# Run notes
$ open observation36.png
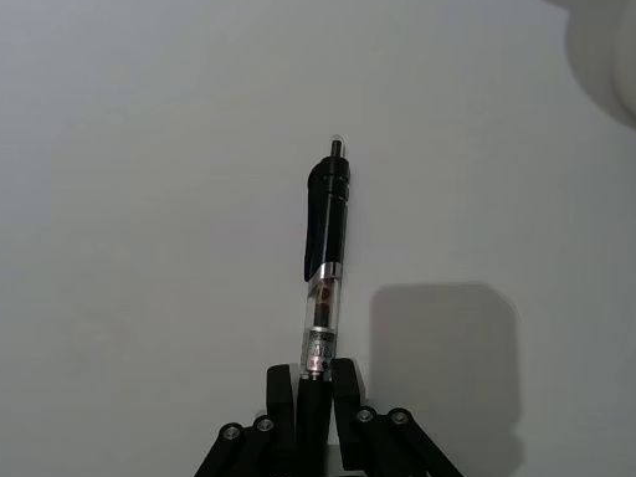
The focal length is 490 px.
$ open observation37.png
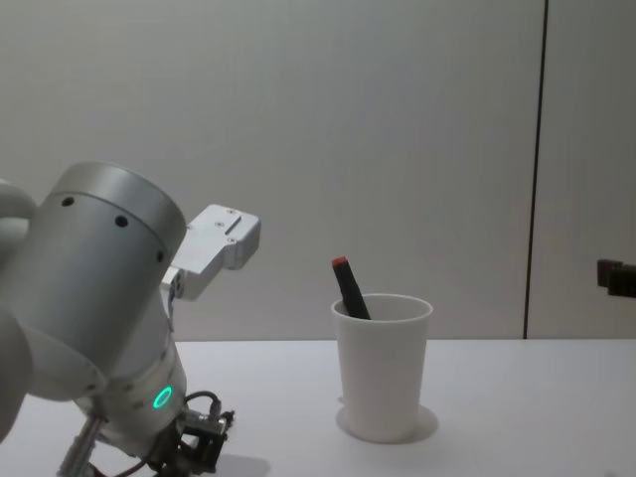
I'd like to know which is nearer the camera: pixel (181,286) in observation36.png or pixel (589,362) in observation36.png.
Pixel (589,362) in observation36.png
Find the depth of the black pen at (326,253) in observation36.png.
17.9 cm
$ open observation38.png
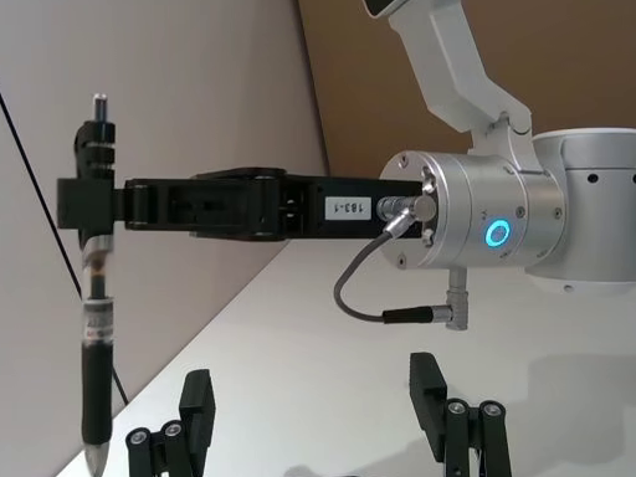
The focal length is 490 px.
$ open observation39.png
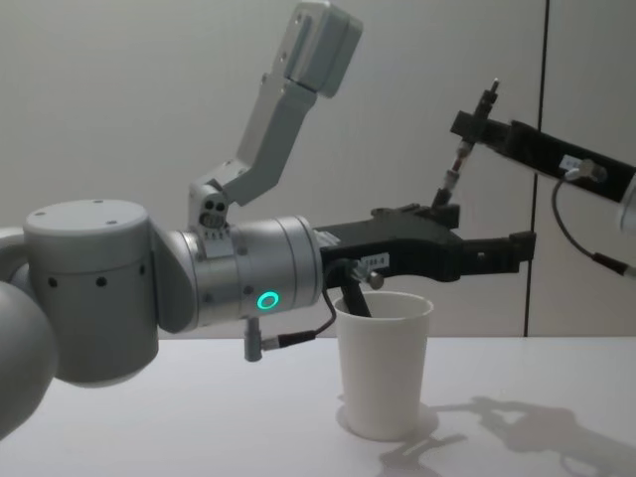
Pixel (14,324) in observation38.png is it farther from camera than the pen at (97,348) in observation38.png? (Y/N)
Y
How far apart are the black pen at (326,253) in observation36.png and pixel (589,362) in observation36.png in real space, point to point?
9.3 cm
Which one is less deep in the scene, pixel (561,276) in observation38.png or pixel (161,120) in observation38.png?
Pixel (561,276) in observation38.png
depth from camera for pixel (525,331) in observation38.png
50.9 cm
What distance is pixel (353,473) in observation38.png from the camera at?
38.2 cm
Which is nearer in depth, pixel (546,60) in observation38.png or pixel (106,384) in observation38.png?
Pixel (106,384) in observation38.png
